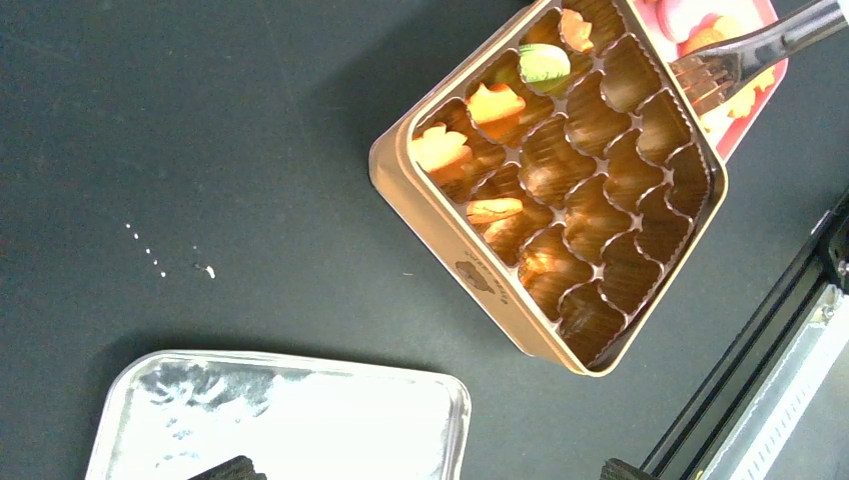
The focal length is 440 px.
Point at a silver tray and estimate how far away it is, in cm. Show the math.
Pixel: (328, 419)
Edge pixels: (102, 415), (470, 415)
Span in the image = 470 − 102 = 368 px
Actual span ≈ 18.7 cm
Distance = focal length × actual span / span in the image = 440 × 18.7 / 368 = 22.4 cm
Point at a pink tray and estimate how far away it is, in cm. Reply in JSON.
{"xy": [726, 139], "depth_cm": 37.3}
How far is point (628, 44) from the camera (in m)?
0.266
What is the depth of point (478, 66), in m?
0.212
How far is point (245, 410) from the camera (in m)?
0.215
